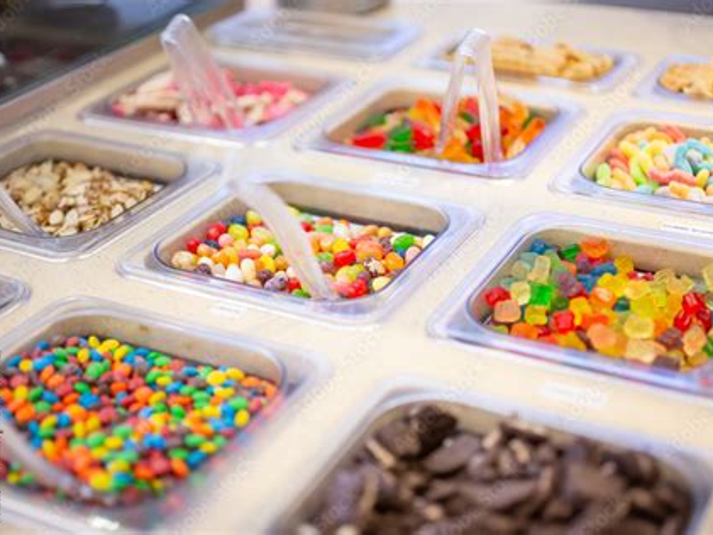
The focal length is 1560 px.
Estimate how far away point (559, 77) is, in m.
1.03
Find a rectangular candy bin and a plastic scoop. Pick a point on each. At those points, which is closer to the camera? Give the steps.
Rectangular candy bin: pixel (314, 204), depth: about 92.7 cm
Plastic scoop: pixel (281, 231), depth: about 78.4 cm
Comparison: 78.4 < 92.7
Answer: plastic scoop
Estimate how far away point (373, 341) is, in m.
0.77
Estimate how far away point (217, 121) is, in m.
1.00
